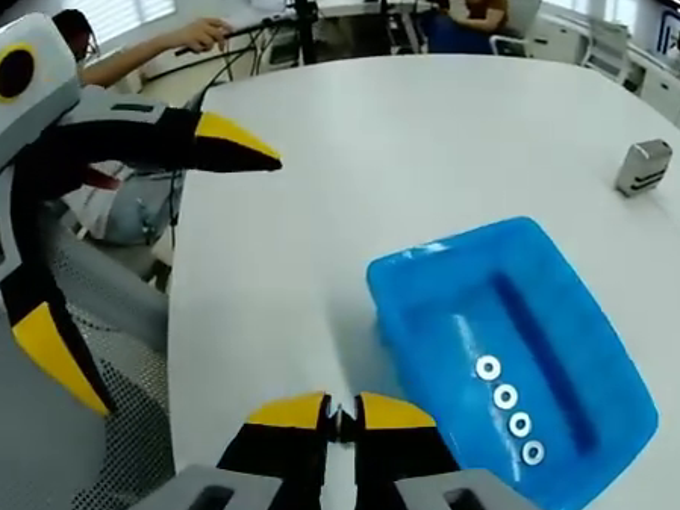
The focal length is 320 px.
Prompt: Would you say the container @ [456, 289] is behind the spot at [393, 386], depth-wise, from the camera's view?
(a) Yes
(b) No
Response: (a) Yes

